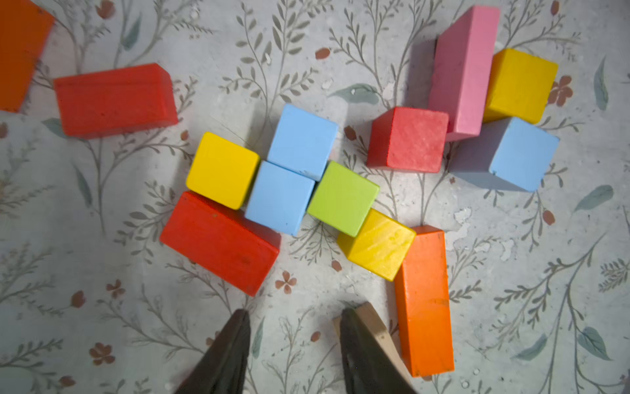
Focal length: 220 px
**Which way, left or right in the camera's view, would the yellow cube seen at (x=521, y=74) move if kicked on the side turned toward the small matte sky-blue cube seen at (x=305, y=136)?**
right

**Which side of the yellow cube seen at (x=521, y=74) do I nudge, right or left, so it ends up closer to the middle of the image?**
right

